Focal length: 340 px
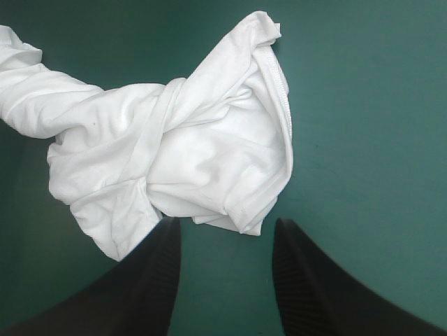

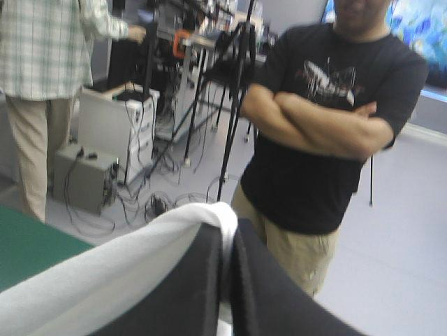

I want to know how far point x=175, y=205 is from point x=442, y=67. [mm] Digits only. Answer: 3448
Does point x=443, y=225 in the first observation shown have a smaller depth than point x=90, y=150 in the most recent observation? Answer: Yep.
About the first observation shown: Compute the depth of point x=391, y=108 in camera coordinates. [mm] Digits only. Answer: 327
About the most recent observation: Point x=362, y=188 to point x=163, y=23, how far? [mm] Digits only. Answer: 2387
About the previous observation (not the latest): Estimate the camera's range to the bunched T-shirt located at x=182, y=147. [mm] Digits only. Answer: 342
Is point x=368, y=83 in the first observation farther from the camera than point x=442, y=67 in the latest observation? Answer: Nope.
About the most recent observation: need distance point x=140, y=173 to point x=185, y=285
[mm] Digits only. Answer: 2589
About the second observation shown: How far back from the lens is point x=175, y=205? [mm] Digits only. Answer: 2383
